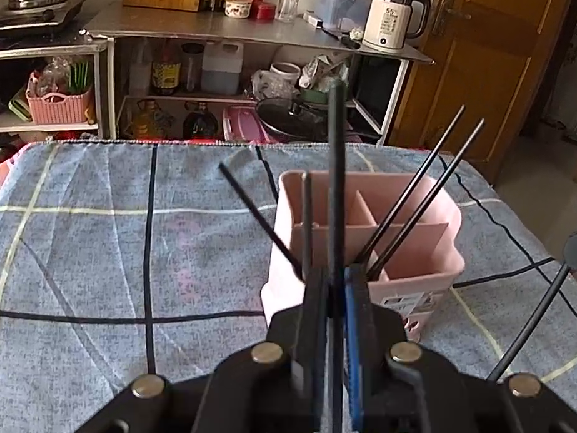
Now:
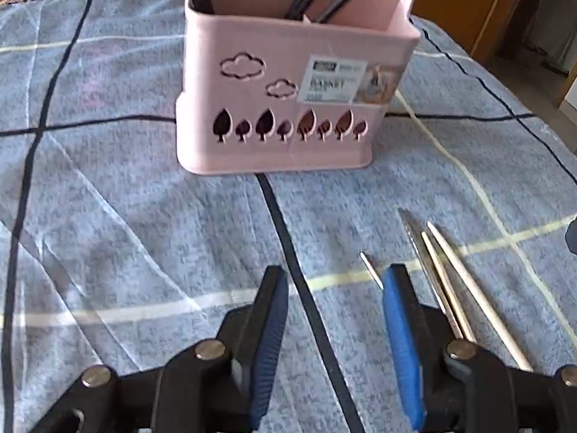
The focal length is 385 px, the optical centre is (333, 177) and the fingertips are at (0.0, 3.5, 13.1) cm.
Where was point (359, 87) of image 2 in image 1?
[416, 305]
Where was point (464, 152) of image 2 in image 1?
[491, 317]
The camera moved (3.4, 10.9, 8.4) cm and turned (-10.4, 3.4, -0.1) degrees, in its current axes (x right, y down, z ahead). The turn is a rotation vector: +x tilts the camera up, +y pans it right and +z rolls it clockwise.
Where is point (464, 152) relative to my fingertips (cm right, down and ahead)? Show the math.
In image 1: (491, 317)
Lens distortion: too large to triangulate
Depth by eye ≈ 34.7 cm
Right of the camera ≈ 12.4 cm
Down from the camera ≈ -2.3 cm
From the fingertips = (right, down, depth) - fingertips = (12.4, -2.3, 34.7) - (0.0, 3.5, 13.1) = (12.4, -5.8, 21.6) cm
Is that point where the fingertips would close? no
